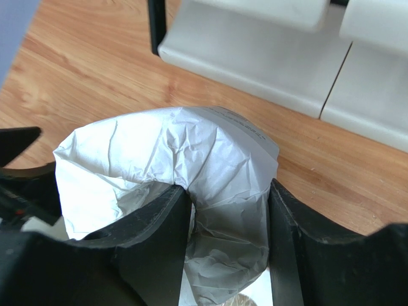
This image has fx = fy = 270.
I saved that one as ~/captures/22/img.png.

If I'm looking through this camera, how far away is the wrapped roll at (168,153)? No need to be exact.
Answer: 5 inches
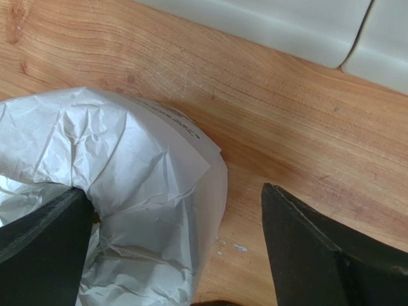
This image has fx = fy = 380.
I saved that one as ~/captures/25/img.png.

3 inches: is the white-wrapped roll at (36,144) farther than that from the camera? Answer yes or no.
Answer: yes
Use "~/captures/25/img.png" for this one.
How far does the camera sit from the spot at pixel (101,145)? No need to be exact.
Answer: 5 inches
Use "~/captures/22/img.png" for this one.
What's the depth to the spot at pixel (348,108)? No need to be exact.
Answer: 11 inches
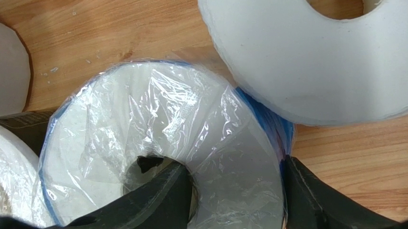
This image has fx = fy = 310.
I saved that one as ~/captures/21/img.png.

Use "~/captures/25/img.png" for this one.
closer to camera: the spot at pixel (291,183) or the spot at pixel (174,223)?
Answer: the spot at pixel (174,223)
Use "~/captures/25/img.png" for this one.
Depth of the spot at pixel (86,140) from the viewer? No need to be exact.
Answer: 5 inches
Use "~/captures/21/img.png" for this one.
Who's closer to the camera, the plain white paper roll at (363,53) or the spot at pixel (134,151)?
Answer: the plain white paper roll at (363,53)
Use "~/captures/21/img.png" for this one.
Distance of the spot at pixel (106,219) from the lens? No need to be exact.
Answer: 3 inches
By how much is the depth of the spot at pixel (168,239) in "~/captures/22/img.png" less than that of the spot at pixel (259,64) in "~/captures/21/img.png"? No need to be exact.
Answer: 1 inch
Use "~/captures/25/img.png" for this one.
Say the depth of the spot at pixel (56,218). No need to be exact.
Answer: 4 inches
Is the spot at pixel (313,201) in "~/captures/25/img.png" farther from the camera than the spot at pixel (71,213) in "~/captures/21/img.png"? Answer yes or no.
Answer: yes
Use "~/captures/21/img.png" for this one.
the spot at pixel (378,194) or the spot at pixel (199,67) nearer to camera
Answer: the spot at pixel (199,67)
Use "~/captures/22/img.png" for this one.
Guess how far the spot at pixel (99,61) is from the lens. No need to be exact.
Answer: 18 inches
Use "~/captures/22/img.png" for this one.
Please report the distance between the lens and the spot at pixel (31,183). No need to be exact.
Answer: 10 inches
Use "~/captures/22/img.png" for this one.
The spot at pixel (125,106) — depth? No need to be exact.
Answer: 17 inches
